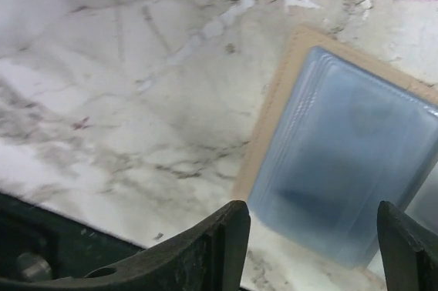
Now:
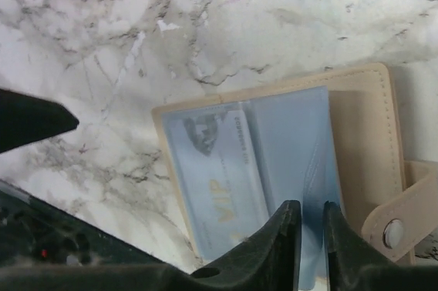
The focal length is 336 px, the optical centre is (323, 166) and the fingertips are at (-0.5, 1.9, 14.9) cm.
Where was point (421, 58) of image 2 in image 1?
out of view
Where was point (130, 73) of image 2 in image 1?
[210, 44]
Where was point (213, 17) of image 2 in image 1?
[381, 10]
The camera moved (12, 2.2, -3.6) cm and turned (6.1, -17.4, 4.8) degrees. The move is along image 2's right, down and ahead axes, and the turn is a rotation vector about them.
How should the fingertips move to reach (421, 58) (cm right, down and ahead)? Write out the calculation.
Same point in image 1: out of view, so can't triangulate
Depth by eye: about 13.0 cm
Right of the camera = (x - centre x) * depth / focal length = (421 - 323) * 13.0 / 336 = 3.8 cm
Down from the camera = (y - centre y) * depth / focal length = (58 - 166) * 13.0 / 336 = -4.2 cm
From the fingertips = (right, down, depth) - fingertips = (3.8, -4.2, 13.0) - (-0.5, 1.9, 14.9) = (4.3, -6.1, -1.9) cm
If I closed now, would that point be between the fingertips? no
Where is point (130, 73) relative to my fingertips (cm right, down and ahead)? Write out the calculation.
Same point in image 1: (210, 44)
Lens distortion: small
With the camera's turn undone = (210, 44) rotated by (-6.1, 17.4, -4.8) degrees = (310, 94)
Parallax in x = 310 - 130 = 180 px
Pixels from centre = 310 - 323 = -13 px
Depth = (focal length * move right - pixels from centre * move ahead) / parallax = (336 * 12 - (-13) * (-3.6)) / 180 = (4032 - 46.8) / 180 = 3985.2 / 180 = 22.1 cm
Right of the camera: about -12.9 cm
Down from the camera: about -6.2 cm
From the fingertips = (right, down, depth) - fingertips = (-12.9, -6.2, 22.1) - (-0.5, 1.9, 14.9) = (-12.4, -8.1, 7.2) cm
If I closed now, would that point be between the fingertips? no
